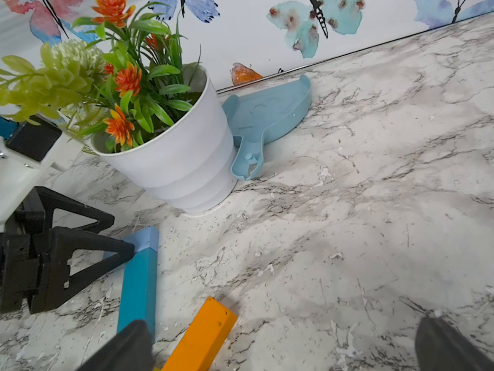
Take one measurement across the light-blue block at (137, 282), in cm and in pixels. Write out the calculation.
Physical span ~ 3.5 cm
Opposite edges: (123, 282), (156, 283)
Span in the image = sqrt((156 - 123)**2 + (283 - 282)**2) = 33 px
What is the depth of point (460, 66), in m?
0.347
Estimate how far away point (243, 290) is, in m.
0.259
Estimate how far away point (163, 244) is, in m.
0.324
